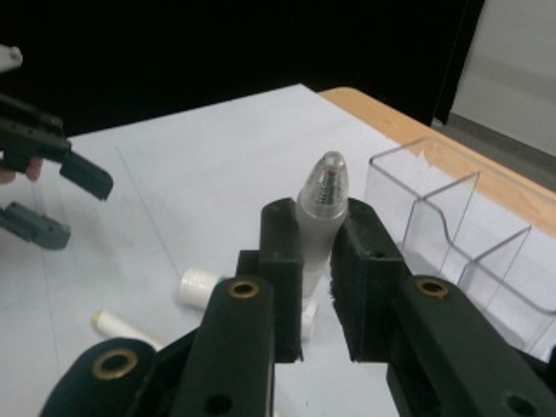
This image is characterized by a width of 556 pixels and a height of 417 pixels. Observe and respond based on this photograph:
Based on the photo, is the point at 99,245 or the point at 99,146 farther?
the point at 99,146

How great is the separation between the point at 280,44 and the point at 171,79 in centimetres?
35.7

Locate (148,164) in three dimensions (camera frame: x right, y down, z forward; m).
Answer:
(-0.146, -0.050, 0.426)

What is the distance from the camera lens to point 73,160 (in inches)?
11.09

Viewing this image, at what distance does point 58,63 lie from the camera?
83.3cm

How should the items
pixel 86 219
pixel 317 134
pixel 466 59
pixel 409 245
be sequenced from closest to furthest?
pixel 409 245 < pixel 86 219 < pixel 317 134 < pixel 466 59

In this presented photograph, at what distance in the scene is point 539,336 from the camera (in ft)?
0.586

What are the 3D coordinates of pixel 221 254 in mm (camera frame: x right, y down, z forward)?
(-47, 39, 319)

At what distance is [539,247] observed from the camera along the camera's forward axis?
0.728 ft

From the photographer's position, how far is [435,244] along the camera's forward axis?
21.2cm

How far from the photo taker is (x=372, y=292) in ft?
0.243

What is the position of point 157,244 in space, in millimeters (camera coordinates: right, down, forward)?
(-105, 31, 329)

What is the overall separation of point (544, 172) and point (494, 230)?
160.2cm

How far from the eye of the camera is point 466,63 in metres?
1.670

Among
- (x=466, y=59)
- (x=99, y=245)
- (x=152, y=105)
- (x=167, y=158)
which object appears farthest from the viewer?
(x=466, y=59)

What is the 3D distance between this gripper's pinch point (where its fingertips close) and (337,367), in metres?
0.160

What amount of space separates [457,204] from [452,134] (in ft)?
5.868

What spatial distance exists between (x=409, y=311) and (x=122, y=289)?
0.271 metres

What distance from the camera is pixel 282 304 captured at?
76 millimetres

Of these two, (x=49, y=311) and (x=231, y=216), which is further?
(x=231, y=216)

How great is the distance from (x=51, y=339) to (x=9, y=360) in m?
0.025

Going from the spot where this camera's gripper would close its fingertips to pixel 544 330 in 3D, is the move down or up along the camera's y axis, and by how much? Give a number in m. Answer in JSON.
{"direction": "down", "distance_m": 0.051}

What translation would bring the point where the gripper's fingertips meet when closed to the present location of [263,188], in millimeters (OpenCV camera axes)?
(-25, -27, 278)

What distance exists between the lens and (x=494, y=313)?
193mm

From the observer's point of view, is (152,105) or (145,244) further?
(152,105)

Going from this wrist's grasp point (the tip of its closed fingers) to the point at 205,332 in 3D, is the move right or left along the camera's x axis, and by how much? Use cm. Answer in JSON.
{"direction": "left", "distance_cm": 2.1}

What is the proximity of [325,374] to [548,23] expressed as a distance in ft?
5.445
